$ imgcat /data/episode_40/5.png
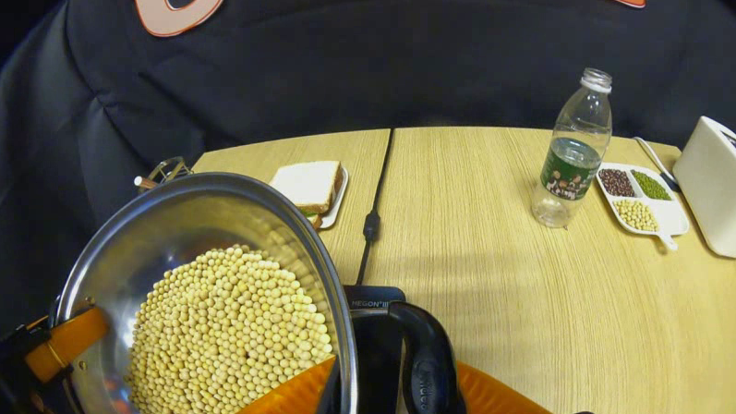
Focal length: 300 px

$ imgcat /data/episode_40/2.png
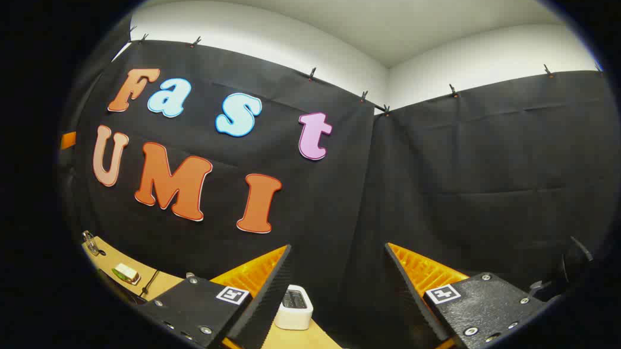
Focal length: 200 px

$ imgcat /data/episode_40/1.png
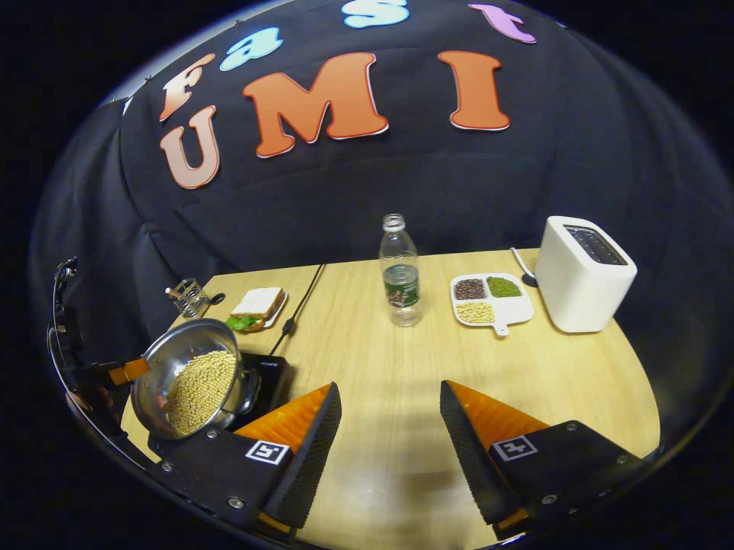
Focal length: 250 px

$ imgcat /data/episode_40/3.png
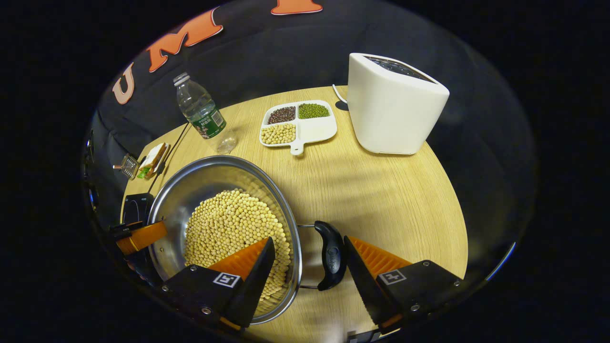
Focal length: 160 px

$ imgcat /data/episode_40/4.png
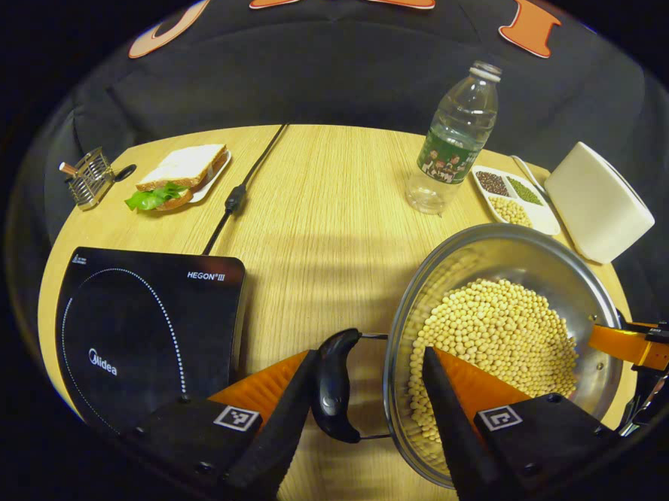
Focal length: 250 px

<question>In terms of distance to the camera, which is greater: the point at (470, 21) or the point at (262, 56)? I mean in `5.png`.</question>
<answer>It's the point at (262, 56).</answer>
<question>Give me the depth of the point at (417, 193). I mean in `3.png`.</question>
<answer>Looks like 19.3 cm.</answer>
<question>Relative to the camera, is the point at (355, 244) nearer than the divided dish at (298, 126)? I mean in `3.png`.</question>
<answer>yes</answer>
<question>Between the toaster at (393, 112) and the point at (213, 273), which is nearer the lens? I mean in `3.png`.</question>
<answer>I'd say the point at (213, 273).</answer>
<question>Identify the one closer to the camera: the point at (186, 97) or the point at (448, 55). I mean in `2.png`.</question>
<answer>The nearer one is the point at (186, 97).</answer>
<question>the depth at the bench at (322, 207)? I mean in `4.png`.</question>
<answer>Approximately 28.1 cm.</answer>
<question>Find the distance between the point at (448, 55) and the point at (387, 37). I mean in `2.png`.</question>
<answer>It comes to 82.7 cm.</answer>
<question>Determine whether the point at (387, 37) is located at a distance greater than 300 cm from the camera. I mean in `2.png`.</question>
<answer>no</answer>
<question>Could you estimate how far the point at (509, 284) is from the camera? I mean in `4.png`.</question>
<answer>Looks like 19.8 cm.</answer>
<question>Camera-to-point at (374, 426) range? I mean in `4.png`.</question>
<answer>Maybe 14.4 cm.</answer>
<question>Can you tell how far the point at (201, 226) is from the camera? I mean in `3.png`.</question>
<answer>It's roughly 20.9 cm from the lens.</answer>
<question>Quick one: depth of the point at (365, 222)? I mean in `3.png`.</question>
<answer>It's roughly 18.7 cm from the lens.</answer>
